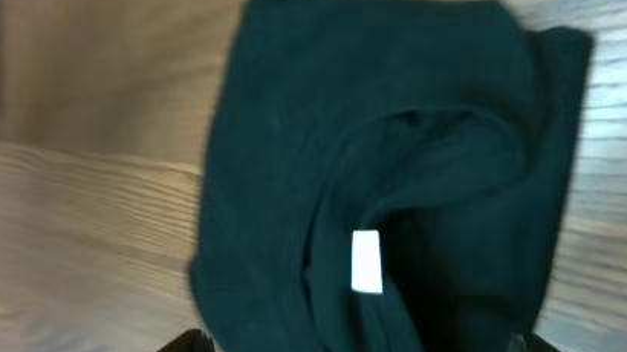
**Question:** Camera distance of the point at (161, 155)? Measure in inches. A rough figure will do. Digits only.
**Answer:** 15

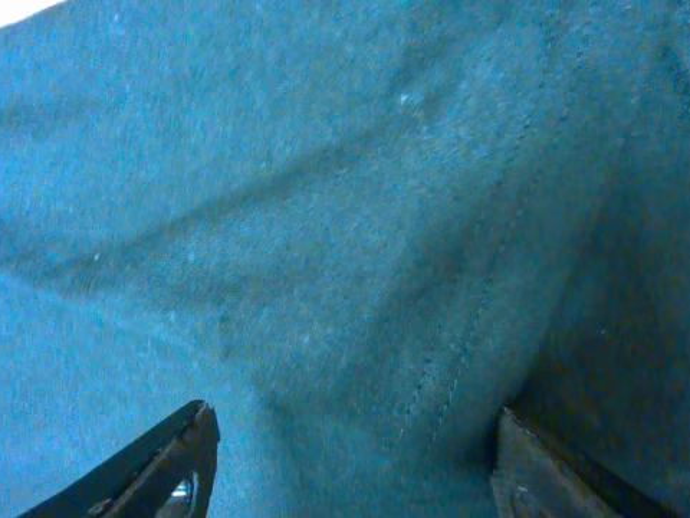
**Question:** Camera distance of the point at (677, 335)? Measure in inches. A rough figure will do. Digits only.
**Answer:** 3

